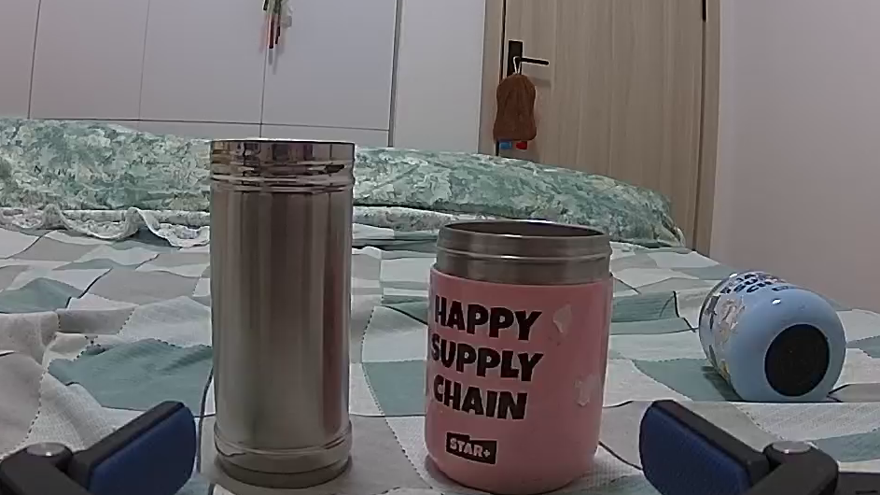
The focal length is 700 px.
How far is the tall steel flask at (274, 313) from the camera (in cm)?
30.7
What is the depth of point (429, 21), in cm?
233.5
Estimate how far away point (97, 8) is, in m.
2.180
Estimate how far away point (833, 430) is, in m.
0.336
